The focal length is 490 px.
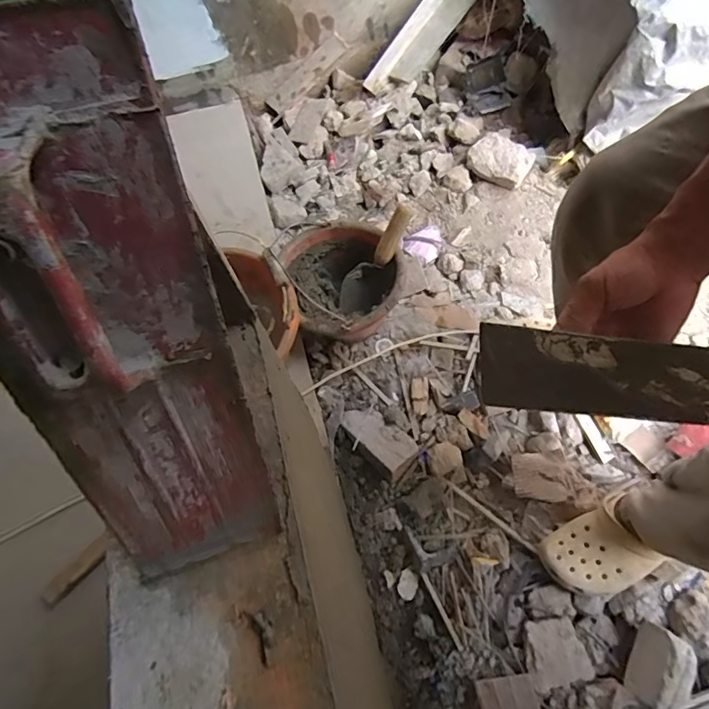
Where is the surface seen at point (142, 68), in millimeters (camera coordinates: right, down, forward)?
(-78, -105, 171)

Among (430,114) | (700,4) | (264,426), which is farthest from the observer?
(430,114)

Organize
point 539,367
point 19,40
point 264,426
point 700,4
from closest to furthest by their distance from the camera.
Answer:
point 19,40
point 264,426
point 539,367
point 700,4

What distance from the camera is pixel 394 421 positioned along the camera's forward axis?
0.98 meters

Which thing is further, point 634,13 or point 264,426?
point 634,13

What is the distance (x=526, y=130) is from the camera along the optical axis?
3.869 ft

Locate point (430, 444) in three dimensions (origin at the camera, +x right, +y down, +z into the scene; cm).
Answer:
(15.0, 16.9, 96.8)

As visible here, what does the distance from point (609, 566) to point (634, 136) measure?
2.108 feet

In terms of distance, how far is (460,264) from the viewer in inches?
42.64

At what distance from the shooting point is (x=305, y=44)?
122.2 cm

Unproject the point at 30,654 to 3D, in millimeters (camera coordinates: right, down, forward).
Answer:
(-497, 456, 832)

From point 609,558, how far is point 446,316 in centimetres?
51.3

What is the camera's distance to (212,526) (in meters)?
0.31

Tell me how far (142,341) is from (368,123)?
1186 millimetres

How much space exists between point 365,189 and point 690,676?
1.10 m

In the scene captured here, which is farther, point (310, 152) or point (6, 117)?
point (310, 152)

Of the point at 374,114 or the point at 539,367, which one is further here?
the point at 374,114

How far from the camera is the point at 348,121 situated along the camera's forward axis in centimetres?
126.8

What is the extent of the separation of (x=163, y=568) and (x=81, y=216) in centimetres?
21.7

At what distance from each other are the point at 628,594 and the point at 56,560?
0.94 meters

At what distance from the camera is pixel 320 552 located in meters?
0.87

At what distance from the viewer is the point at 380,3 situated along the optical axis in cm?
115.5

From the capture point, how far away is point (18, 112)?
0.17 metres
